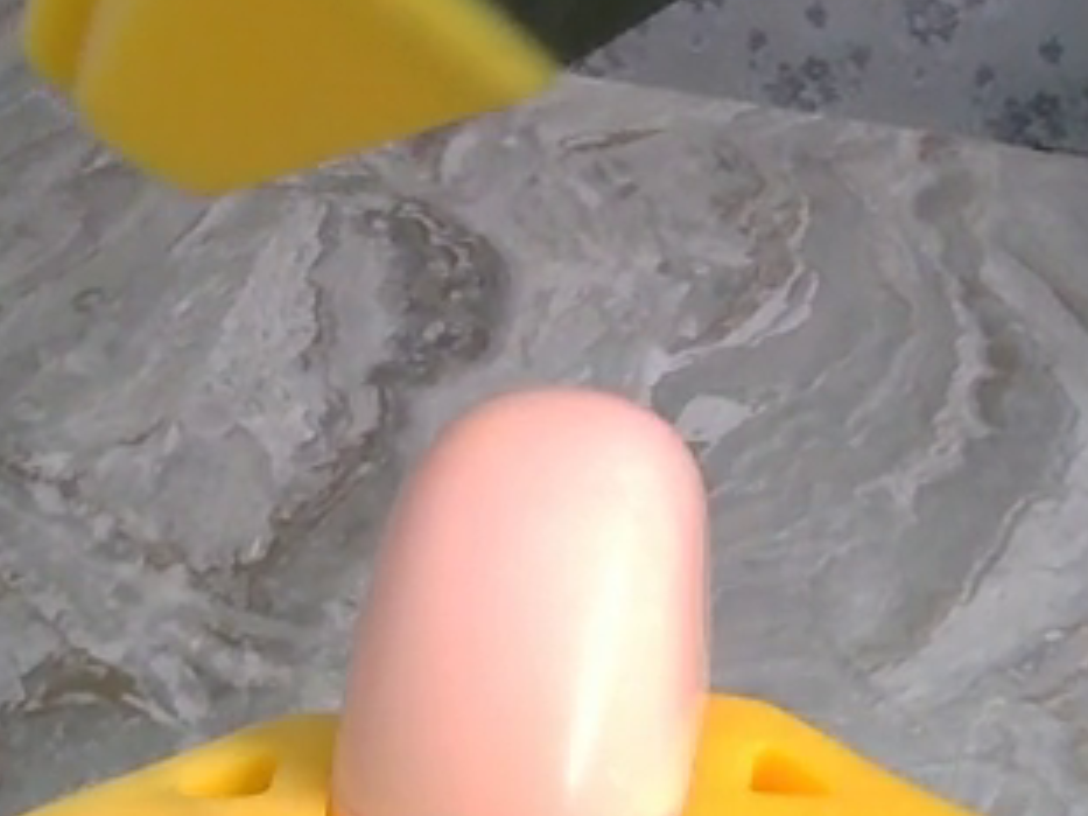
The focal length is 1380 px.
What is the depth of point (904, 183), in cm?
60.8
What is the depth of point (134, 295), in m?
0.530
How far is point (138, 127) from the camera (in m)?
0.104
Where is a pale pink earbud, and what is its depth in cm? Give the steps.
Position in the image: (523, 702)
Edge pixels: (341, 738), (688, 780)
Size in the image = √((688 − 341)² + (780 − 738)²) = 350 px
Physical size ≈ 1.9 cm
Depth = focal length × physical size / size in the image = 1380 × 1.9 / 350 = 7.5 cm
